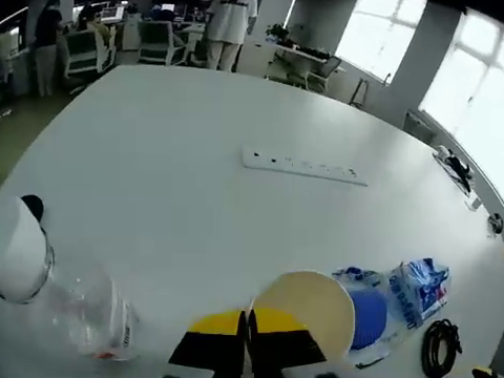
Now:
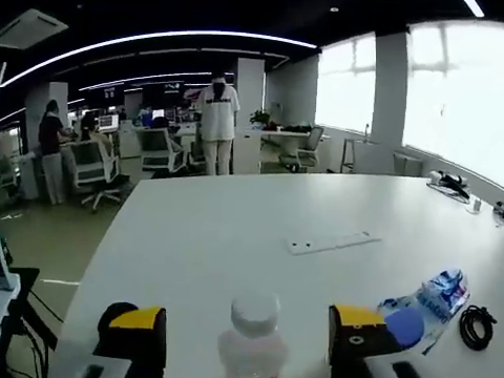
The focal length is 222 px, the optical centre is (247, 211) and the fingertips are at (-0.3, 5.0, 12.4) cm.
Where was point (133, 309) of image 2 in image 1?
[36, 203]
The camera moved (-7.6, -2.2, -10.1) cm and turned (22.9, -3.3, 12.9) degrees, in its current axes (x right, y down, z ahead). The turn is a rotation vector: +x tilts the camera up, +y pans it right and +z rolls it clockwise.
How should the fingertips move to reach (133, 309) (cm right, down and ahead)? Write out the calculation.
Same point in image 1: (36, 203)
Lens distortion: too large to triangulate
Depth by eye: about 28.7 cm
Right of the camera: about -17.7 cm
Down from the camera: about 15.2 cm
Offset = (right, down, depth) - fingertips = (-17.7, 15.2, 28.7) - (-0.3, 5.0, 12.4) = (-17.4, 10.2, 16.3) cm
Between the fingers? no
